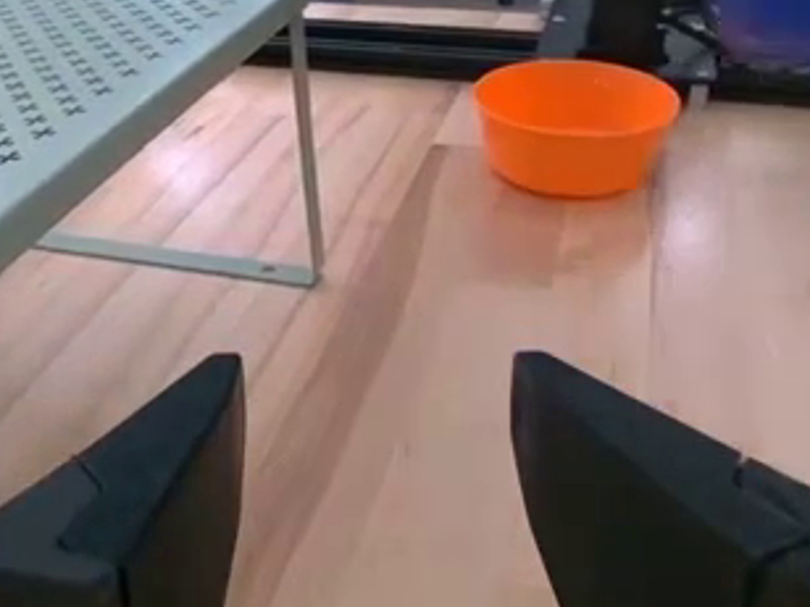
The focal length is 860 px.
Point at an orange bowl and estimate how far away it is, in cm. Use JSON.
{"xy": [590, 137], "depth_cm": 47.1}
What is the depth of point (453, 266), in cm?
44.8
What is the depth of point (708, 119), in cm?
58.8
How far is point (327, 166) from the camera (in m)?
0.556
